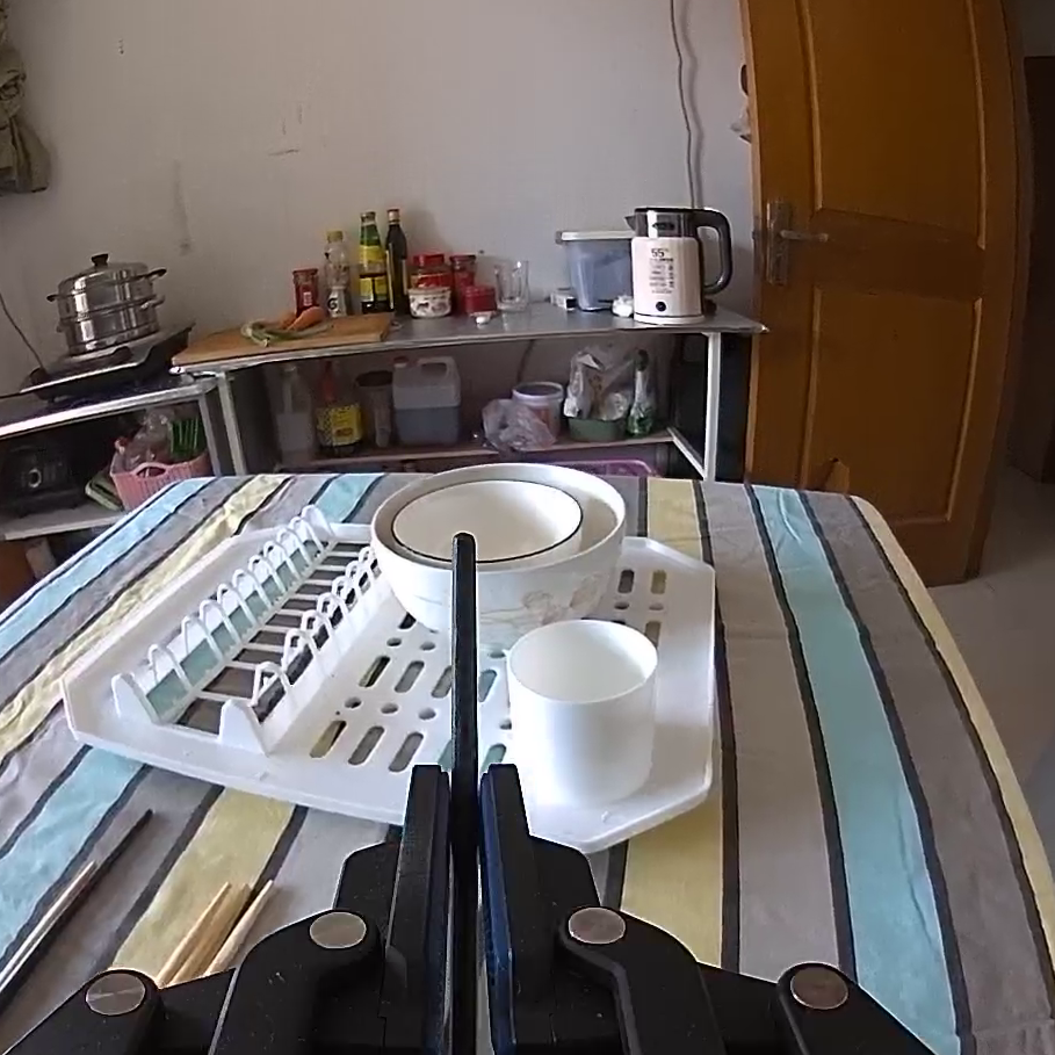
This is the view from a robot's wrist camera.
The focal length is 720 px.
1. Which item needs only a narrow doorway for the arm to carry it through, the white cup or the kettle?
the white cup
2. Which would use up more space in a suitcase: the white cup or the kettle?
the kettle
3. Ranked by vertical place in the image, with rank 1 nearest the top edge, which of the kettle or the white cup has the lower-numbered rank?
the kettle
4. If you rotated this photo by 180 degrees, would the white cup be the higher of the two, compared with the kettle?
yes
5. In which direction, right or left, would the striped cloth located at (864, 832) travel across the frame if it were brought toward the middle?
left
